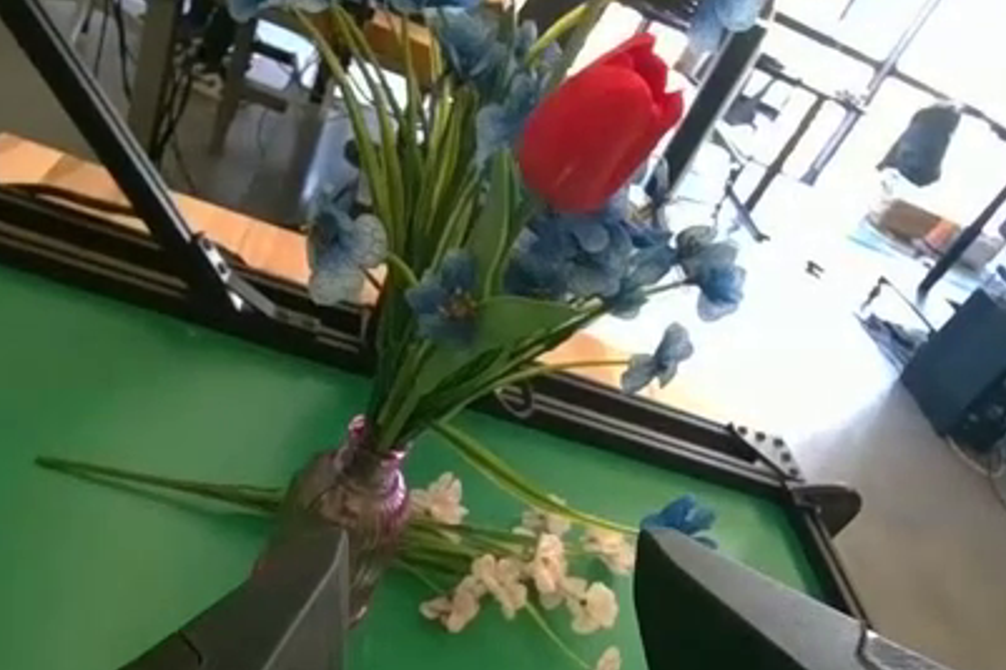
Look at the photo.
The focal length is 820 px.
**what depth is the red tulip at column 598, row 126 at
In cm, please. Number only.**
20.9

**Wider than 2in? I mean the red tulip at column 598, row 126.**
No

